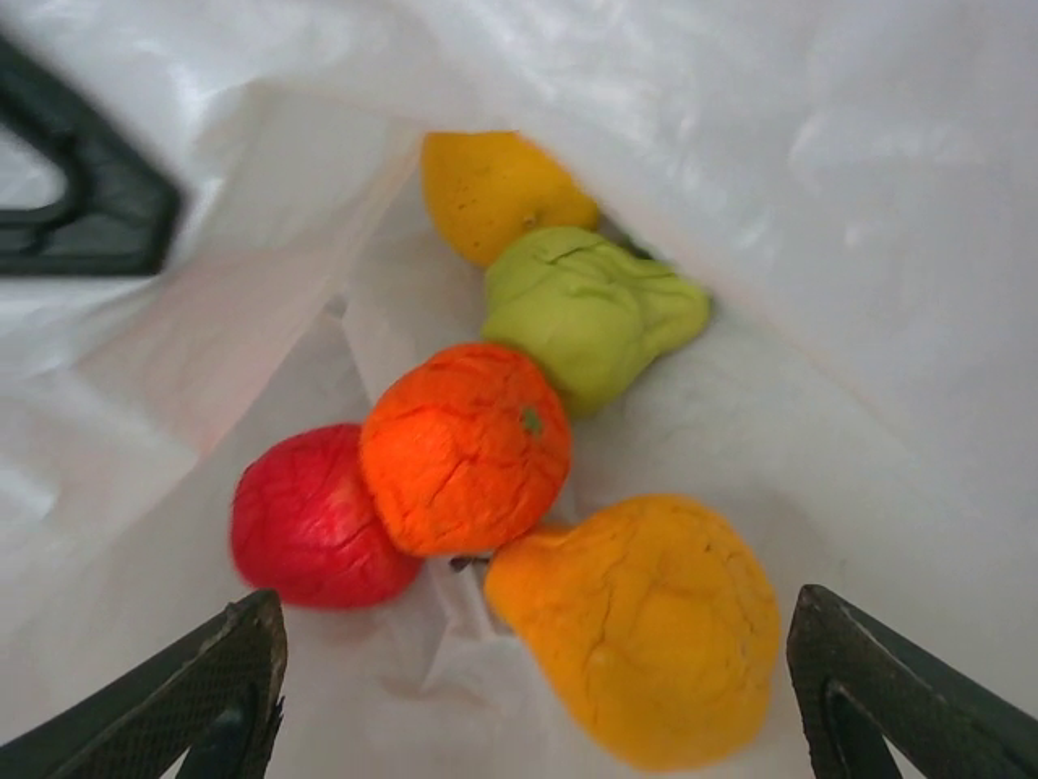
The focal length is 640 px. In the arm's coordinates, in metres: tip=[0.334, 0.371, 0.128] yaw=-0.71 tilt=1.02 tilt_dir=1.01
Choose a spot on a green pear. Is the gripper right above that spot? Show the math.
Green pear: at (592, 314)
Going straight down, the gripper lands at: (598, 675)
Offset right in the image: about 0.002 m
Offset up in the image: about 0.108 m
Image right, in the arm's axes = (cos(yaw), sin(yaw)) = (cos(-0.71), sin(-0.71)) = (0.758, -0.652)
Image up, in the arm's axes = (-sin(yaw), cos(yaw)) = (0.652, 0.758)
Move = offset right * image right + offset up * image up = 0.002 * (0.758, -0.652) + 0.108 * (0.652, 0.758) = (0.072, 0.081) m
Goal = tip + move = (0.334, 0.371) + (0.072, 0.081) = (0.406, 0.452) m
Distance to move = sqrt(0.072^2 + 0.081^2) = 0.108 m
Lined up (within 0.02 m)? 0.108 >= 0.02, so no
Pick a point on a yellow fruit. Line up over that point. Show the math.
Yellow fruit: at (490, 192)
Going straight down, the gripper lands at: (598, 675)
Offset right in the image: about -0.031 m
Offset up in the image: about 0.165 m
Image right, in the arm's axes = (cos(yaw), sin(yaw)) = (cos(-0.71), sin(-0.71)) = (0.758, -0.652)
Image up, in the arm's axes = (-sin(yaw), cos(yaw)) = (0.652, 0.758)
Move = offset right * image right + offset up * image up = -0.031 * (0.758, -0.652) + 0.165 * (0.652, 0.758) = (0.084, 0.145) m
Goal = tip + move = (0.334, 0.371) + (0.084, 0.145) = (0.418, 0.516) m
Distance to move = sqrt(0.084^2 + 0.145^2) = 0.168 m
Lined up before the move (within 0.02 m)? 0.168 >= 0.02, so no
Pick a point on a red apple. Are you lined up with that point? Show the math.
Red apple: at (313, 521)
Going straight down, the gripper lands at: (598, 675)
Offset right in the image: about -0.081 m
Offset up in the image: about 0.044 m
Image right, in the arm's axes = (cos(yaw), sin(yaw)) = (cos(-0.71), sin(-0.71)) = (0.758, -0.652)
Image up, in the arm's axes = (-sin(yaw), cos(yaw)) = (0.652, 0.758)
Move = offset right * image right + offset up * image up = -0.081 * (0.758, -0.652) + 0.044 * (0.652, 0.758) = (-0.033, 0.086) m
Goal = tip + move = (0.334, 0.371) + (-0.033, 0.086) = (0.301, 0.457) m
Distance to move = sqrt((-0.033)^2 + 0.086^2) = 0.092 m
Lined up (within 0.02 m)? 0.092 >= 0.02, so no
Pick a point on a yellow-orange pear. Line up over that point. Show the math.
Yellow-orange pear: at (646, 628)
Going straight down, the gripper lands at: (598, 675)
Offset right in the image: about 0.012 m
Offset up in the image: about 0.009 m
Image right, in the arm's axes = (cos(yaw), sin(yaw)) = (cos(-0.71), sin(-0.71)) = (0.758, -0.652)
Image up, in the arm's axes = (-sin(yaw), cos(yaw)) = (0.652, 0.758)
Move = offset right * image right + offset up * image up = 0.012 * (0.758, -0.652) + 0.009 * (0.652, 0.758) = (0.015, -0.001) m
Goal = tip + move = (0.334, 0.371) + (0.015, -0.001) = (0.349, 0.370) m
Distance to move = sqrt(0.015^2 + (-0.001)^2) = 0.015 m
Lined up before the move (within 0.02 m)? 0.015 < 0.02, so yes
